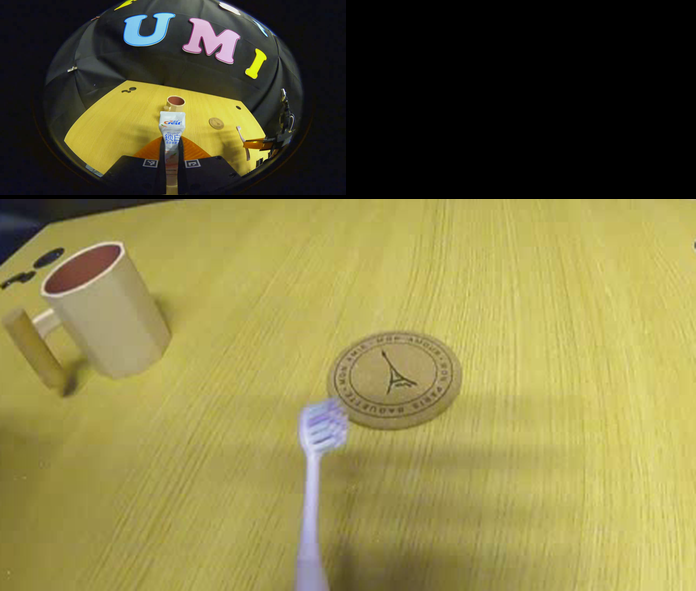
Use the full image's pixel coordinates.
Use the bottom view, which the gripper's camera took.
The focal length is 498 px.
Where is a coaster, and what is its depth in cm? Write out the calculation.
Location: (395, 378)
Edge pixels: (331, 381), (460, 381)
Size in the image = 460 − 331 = 129 px
Real size ≈ 9.0 cm
Depth = focal length × real size ÷ size in the image = 498 × 9.0 ÷ 129 = 34.7 cm
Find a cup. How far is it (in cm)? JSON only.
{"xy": [104, 310], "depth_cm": 36.1}
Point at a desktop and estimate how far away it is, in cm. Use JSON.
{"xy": [609, 522], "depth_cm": 22.9}
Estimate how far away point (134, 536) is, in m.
0.300
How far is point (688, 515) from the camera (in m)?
0.212
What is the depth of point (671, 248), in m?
0.370
